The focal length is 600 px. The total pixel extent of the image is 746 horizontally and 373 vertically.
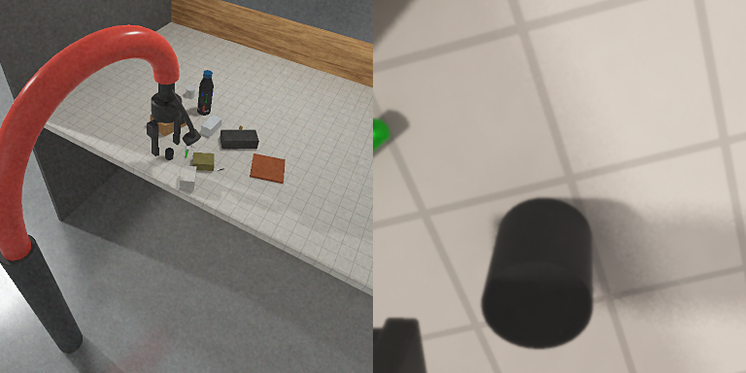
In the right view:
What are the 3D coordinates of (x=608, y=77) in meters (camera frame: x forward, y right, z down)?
(0.143, 0.012, -0.026)

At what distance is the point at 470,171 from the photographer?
0.515 ft

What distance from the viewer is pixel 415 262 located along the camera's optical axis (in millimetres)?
172

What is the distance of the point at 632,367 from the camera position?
0.19 m

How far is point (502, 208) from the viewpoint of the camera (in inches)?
6.38

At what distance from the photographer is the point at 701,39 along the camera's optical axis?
5.42 inches

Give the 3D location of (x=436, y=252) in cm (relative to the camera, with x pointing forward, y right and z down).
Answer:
(17.0, -3.4, 1.8)

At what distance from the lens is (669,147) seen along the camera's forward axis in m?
0.15

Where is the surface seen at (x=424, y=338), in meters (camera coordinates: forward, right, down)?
(0.185, -0.041, 0.046)

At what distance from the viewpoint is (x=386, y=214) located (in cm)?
16.4

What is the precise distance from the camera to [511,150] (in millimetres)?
154

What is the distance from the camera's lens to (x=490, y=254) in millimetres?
169
